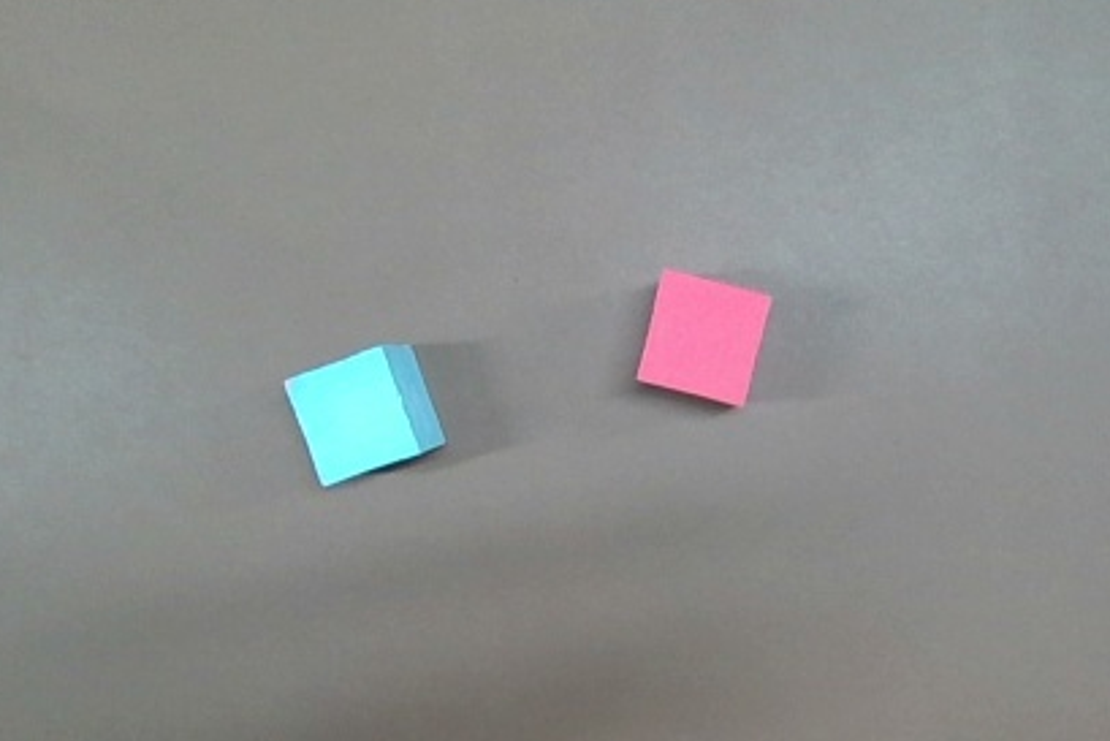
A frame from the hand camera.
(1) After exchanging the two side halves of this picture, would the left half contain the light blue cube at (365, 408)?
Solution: No.
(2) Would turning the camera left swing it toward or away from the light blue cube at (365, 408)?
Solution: Toward.
